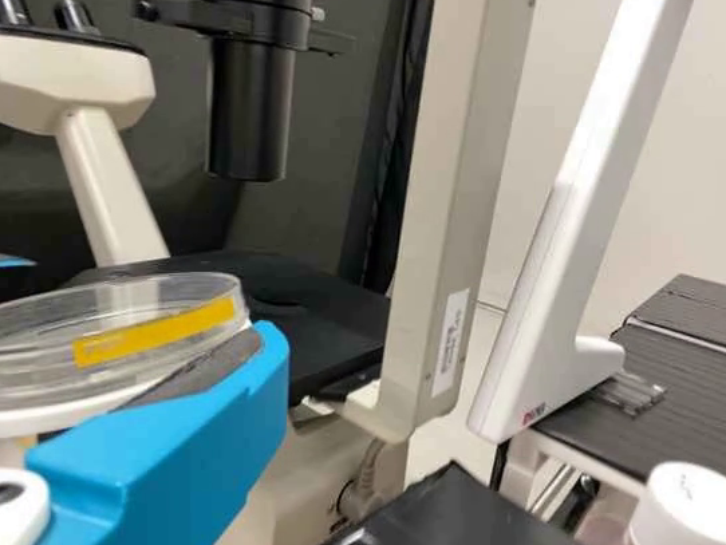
Q1. nearer the camera? the white-capped bottle at (699, 526) or the black cylinder at (247, 109)
A1. Closer: the white-capped bottle

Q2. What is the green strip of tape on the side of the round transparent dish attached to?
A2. The tape on the side of the dish is yellow rather than green, and it is attached to the dish's outer side wall.

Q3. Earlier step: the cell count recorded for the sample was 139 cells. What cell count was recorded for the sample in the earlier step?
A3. The recorded cell count was 139 cells.

Q4. Between the point at (489, 134) and the point at (387, 123), which is nearer the lens?
A4. The point at (489, 134) is closer.

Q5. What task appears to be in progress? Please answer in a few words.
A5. Handling a petri dish at a microscope.

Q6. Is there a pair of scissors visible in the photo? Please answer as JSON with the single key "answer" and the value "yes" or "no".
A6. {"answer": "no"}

